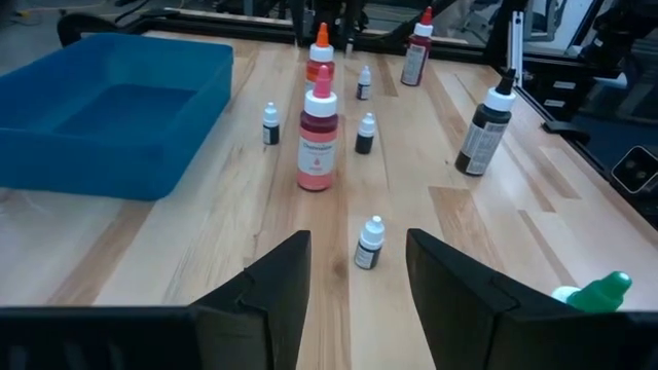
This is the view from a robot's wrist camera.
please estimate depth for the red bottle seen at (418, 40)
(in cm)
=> 54.1 cm from the camera.
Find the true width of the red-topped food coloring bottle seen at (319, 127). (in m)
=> About 0.032 m.
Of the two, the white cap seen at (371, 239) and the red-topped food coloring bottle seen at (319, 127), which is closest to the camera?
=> I'd say the white cap.
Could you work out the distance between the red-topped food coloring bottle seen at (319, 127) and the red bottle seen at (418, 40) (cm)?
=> I get 34.8 cm.
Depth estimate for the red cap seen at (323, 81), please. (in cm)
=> About 27.9 cm from the camera.
